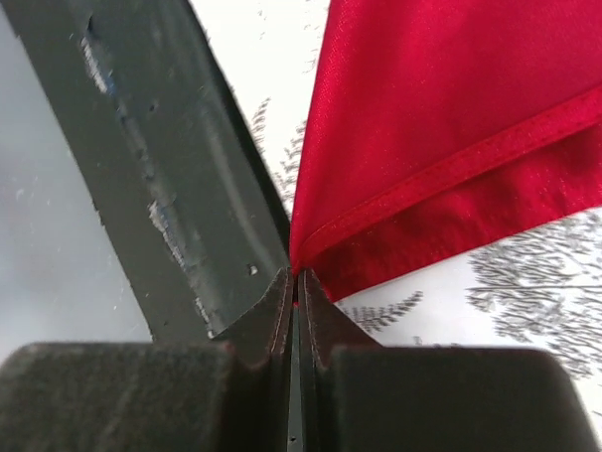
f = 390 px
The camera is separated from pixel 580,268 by 10.5 cm.
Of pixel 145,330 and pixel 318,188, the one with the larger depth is pixel 145,330.
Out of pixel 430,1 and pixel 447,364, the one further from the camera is pixel 430,1.
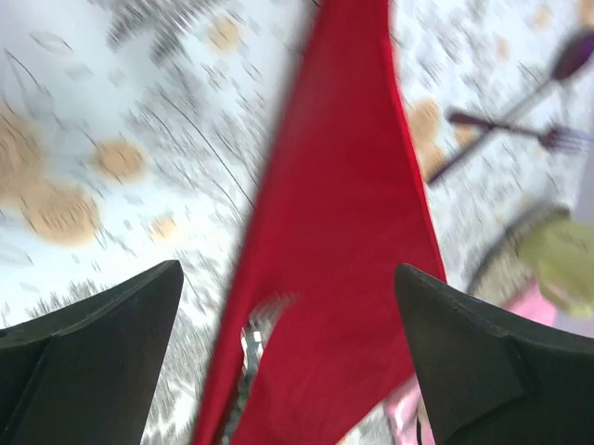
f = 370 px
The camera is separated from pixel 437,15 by 23.5 cm.
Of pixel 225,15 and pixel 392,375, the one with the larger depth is pixel 392,375.
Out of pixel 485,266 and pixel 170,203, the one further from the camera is pixel 485,266.
